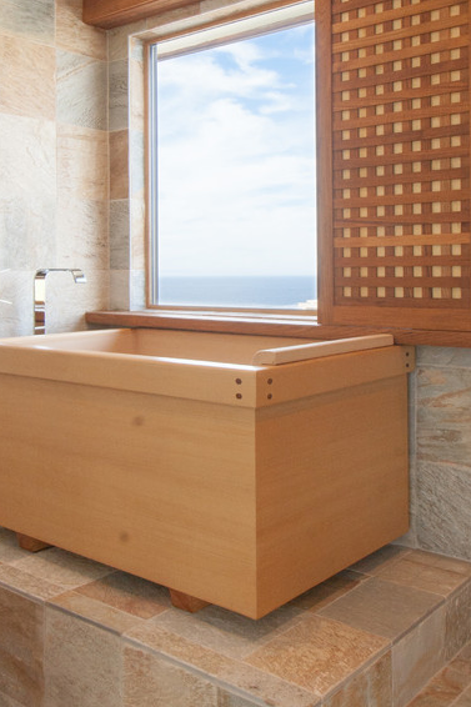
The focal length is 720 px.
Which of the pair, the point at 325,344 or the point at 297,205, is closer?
the point at 325,344

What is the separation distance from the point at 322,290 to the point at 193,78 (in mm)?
1232

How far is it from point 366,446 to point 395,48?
1.14 meters

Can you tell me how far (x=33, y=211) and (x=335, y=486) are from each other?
1.66 m

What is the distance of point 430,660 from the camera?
68.7 inches

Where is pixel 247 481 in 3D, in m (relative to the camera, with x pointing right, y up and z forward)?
(0.03, -0.26, 1.54)

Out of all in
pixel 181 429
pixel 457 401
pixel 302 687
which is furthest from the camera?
pixel 457 401

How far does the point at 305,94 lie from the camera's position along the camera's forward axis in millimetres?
2508

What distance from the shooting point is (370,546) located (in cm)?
194

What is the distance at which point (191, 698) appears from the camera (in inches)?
59.2

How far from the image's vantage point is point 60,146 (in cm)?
283

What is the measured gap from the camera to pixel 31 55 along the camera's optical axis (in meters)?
2.69

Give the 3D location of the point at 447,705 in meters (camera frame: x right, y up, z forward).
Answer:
(0.47, -0.77, 1.65)

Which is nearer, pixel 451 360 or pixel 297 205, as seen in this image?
pixel 451 360

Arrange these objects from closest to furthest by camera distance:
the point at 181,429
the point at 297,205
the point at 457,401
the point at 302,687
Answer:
the point at 302,687 → the point at 181,429 → the point at 457,401 → the point at 297,205

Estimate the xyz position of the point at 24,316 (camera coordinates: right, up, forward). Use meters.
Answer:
(-0.80, 0.15, 2.78)

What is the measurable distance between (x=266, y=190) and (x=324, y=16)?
71cm

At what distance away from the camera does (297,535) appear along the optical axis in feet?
5.45

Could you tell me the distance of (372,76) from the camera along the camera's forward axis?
2.05 metres

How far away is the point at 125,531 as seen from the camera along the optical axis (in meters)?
1.82

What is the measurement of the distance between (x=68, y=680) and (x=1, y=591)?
0.30 meters

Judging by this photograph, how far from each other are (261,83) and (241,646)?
199 cm

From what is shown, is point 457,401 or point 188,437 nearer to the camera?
point 188,437
